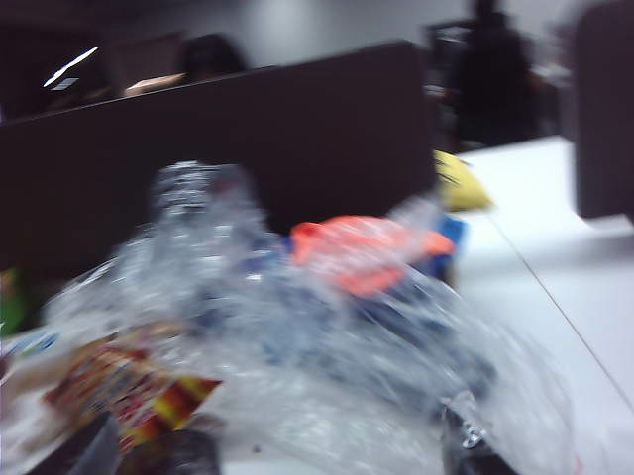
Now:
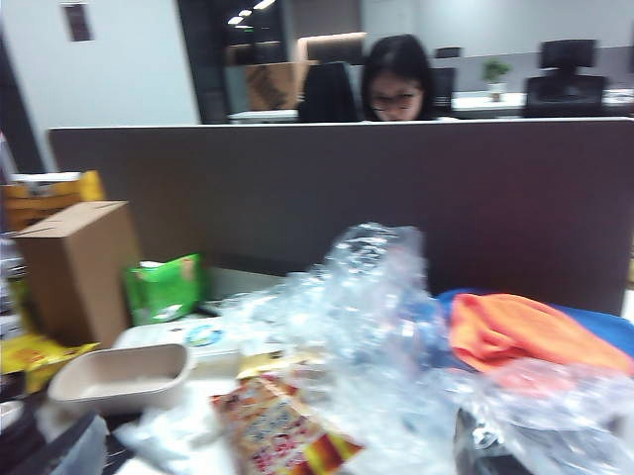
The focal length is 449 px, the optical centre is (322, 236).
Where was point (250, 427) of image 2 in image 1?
[86, 402]
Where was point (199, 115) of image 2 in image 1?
hidden
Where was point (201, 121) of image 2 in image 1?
hidden
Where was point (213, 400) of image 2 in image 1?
[45, 396]
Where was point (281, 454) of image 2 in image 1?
[127, 416]
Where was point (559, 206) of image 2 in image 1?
[371, 135]
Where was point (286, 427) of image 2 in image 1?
[129, 388]
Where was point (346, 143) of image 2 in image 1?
[161, 110]
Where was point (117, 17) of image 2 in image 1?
out of view
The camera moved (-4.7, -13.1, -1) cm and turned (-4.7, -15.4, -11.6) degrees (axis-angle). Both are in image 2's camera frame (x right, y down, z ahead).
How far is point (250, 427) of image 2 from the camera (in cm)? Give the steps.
Match in image 1: (86, 402)
Lens distortion: small
With the camera's turn undone = (86, 402) rotated by (4.7, 15.4, 11.6) degrees = (206, 314)
Disparity in y = 314 − 427 = -113 px
Pixels from centre = 314 − 236 = 78 px
Depth = (focal length × move down − pixels from centre × move ahead) / disparity = (449 × (-13.1) − 78 × (-1)) / (-113) = (-5881.9 − (-78)) / (-113) = -5803.9 / (-113) = 51.4 cm
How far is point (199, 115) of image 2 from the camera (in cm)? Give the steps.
Match in image 1: hidden, so can't triangulate
Estimated depth ≈ 452.8 cm
